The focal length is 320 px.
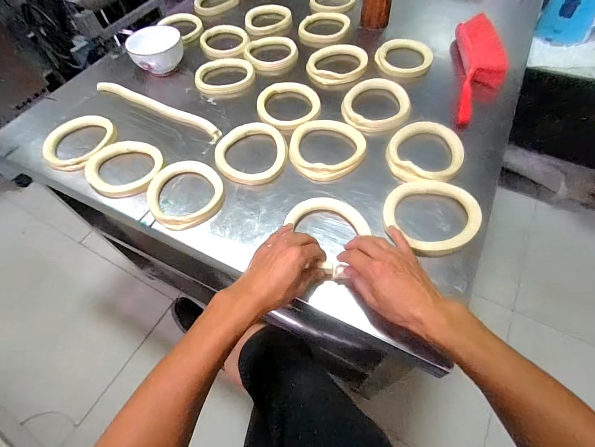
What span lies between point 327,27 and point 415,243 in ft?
2.509

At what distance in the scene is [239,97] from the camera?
0.786m

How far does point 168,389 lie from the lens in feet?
1.054

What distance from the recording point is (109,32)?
6.725 feet

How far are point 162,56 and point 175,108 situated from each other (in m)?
0.189

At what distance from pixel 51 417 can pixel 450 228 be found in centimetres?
152.5

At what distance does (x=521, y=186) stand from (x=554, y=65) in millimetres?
543

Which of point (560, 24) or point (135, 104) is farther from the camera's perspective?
point (560, 24)

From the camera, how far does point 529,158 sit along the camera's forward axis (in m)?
1.388

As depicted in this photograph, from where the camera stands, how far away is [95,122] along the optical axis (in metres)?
0.716

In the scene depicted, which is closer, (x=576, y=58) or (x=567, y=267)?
(x=576, y=58)

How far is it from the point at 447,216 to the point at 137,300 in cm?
133.2

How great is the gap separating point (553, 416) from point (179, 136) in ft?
2.422

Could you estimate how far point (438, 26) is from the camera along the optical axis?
4.164 feet

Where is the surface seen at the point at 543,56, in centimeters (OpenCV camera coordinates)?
(91.0, -61.7, 117.1)

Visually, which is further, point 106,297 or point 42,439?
point 106,297

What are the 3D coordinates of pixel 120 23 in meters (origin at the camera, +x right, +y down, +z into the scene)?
(-1.216, -1.372, 2.165)

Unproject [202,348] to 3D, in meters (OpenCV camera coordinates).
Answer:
(-0.103, 0.136, 0.344)

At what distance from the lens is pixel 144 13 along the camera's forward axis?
7.570 feet

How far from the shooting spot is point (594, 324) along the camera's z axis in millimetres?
1305

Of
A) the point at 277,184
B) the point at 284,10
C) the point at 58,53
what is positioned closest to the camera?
the point at 277,184

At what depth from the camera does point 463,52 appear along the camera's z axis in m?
0.780

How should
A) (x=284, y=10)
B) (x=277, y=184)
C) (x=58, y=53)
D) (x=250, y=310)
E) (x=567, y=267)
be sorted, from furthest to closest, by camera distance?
(x=58, y=53), (x=567, y=267), (x=284, y=10), (x=277, y=184), (x=250, y=310)
